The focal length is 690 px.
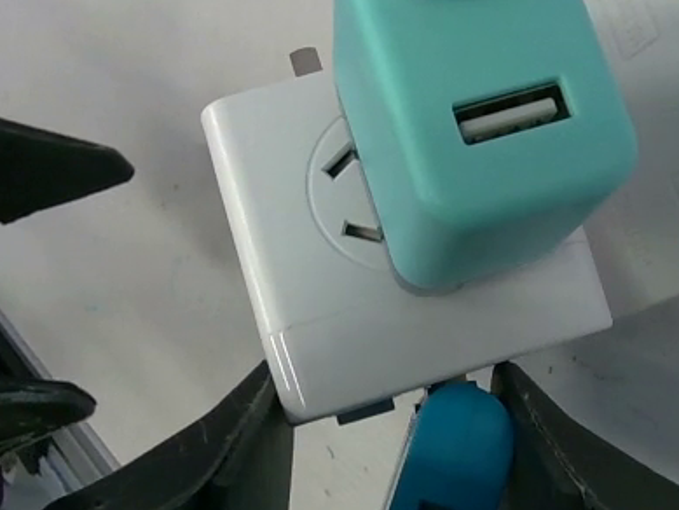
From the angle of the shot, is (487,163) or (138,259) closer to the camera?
(487,163)

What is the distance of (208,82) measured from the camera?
29.1cm

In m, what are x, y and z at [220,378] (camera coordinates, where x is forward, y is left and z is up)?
(0.314, 0.053, -0.056)

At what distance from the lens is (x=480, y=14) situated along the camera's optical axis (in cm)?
8.7

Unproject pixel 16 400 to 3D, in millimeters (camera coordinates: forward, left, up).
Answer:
(174, 80, -36)

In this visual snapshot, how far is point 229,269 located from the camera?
0.976 ft

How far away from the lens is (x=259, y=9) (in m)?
0.260

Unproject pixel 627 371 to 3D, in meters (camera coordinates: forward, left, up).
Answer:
(0.165, -0.072, -0.029)

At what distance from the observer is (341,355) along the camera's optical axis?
0.119 meters

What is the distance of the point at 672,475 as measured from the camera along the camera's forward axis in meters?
0.159

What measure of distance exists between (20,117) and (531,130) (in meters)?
0.447

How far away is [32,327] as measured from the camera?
1.646 feet

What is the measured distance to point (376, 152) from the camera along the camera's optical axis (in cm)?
10.3

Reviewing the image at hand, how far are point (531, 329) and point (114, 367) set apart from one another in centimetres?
33.2

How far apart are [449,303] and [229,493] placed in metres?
0.055

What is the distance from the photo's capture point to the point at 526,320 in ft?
0.390

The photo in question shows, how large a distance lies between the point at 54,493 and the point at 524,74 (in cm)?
50.3

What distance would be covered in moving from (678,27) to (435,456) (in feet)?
0.301

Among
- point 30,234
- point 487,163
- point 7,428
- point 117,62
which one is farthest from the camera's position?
point 30,234

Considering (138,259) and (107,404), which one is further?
(107,404)

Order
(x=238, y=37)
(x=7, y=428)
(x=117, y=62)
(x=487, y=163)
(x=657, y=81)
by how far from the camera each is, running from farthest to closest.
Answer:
1. (x=117, y=62)
2. (x=238, y=37)
3. (x=7, y=428)
4. (x=657, y=81)
5. (x=487, y=163)

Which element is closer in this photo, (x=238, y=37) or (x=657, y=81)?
(x=657, y=81)

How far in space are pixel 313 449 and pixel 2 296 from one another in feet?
1.652
